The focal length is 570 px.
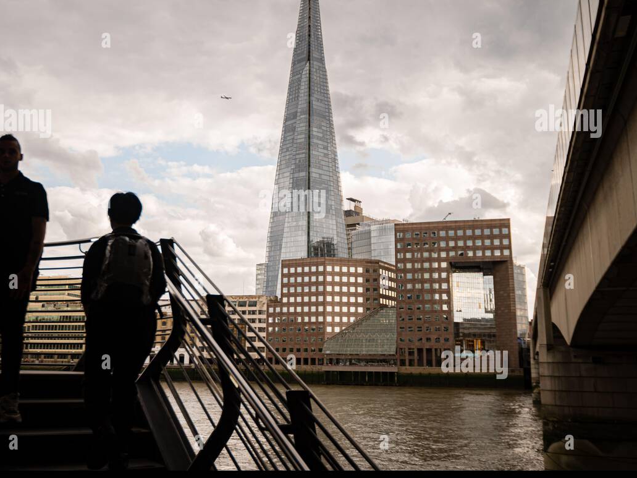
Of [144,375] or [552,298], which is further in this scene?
[552,298]

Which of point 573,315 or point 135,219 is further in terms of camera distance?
point 573,315

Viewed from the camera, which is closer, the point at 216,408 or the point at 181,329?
the point at 181,329

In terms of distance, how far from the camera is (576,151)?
975 cm

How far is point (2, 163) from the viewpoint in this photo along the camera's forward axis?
383 cm

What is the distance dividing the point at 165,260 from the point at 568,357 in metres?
25.7

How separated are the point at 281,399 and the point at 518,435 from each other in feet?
102

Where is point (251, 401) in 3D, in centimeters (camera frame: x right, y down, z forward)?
(-38, 90, 318)

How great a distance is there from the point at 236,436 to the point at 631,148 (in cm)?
2342

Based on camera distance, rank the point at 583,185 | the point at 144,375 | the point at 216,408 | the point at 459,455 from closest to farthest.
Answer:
the point at 144,375 → the point at 583,185 → the point at 459,455 → the point at 216,408

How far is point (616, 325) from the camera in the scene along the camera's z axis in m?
18.9

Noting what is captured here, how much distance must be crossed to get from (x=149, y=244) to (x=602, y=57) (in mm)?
5884

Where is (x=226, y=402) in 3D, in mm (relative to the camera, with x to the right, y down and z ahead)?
(-537, 950, 3313)

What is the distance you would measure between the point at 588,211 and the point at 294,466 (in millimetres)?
11578

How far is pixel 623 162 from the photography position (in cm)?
837

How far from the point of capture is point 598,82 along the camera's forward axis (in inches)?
290

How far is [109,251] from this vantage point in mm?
3449

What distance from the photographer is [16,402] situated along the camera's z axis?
3.68 m

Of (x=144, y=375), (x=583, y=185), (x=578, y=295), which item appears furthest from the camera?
(x=578, y=295)

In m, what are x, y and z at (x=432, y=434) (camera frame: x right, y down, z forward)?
(5.75, 9.93, 29.54)

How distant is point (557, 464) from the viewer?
2159 cm

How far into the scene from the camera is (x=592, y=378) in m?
25.5

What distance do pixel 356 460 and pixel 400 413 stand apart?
20.6 meters
